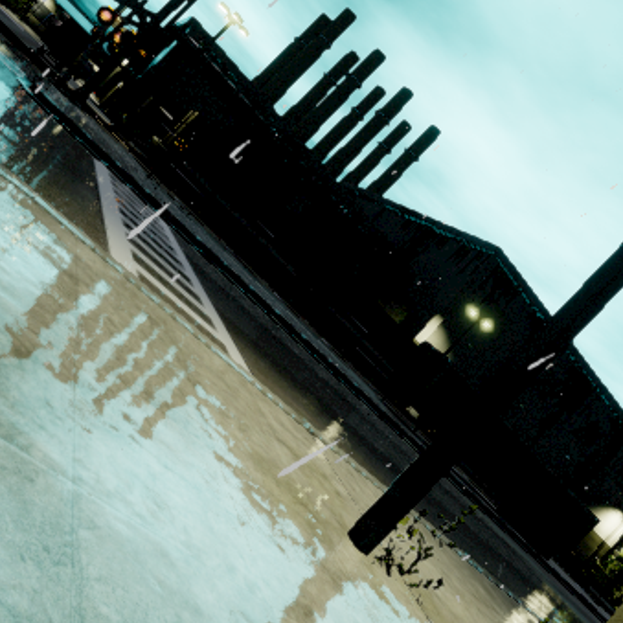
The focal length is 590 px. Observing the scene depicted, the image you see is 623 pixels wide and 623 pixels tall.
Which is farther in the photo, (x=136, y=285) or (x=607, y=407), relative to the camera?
(x=607, y=407)

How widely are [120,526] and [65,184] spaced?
7747 millimetres

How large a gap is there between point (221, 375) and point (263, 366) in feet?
15.0

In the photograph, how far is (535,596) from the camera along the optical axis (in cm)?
1742

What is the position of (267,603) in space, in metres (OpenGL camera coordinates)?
(-0.23, -1.39, -3.08)

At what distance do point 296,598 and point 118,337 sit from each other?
83.1 inches

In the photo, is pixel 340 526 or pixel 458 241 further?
pixel 458 241

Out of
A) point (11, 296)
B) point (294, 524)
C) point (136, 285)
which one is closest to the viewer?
point (11, 296)

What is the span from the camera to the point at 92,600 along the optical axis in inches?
80.4

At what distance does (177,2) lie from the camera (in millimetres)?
23396

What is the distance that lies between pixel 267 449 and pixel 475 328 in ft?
170

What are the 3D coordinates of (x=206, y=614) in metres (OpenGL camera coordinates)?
(-0.44, -1.20, -2.55)

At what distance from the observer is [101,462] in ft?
9.07

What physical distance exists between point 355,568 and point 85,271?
3.21m

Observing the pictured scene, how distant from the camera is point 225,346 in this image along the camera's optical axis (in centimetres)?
921

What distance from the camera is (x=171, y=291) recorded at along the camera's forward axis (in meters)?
9.21

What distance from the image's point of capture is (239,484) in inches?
160

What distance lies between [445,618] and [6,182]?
18.3 ft

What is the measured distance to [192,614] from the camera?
2.46m

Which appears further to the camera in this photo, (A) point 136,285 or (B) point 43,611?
(A) point 136,285

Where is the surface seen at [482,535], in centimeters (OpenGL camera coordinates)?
(504, -655, -1908)

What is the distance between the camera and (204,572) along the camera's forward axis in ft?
9.18

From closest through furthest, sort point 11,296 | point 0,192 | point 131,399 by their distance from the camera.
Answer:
point 11,296
point 131,399
point 0,192
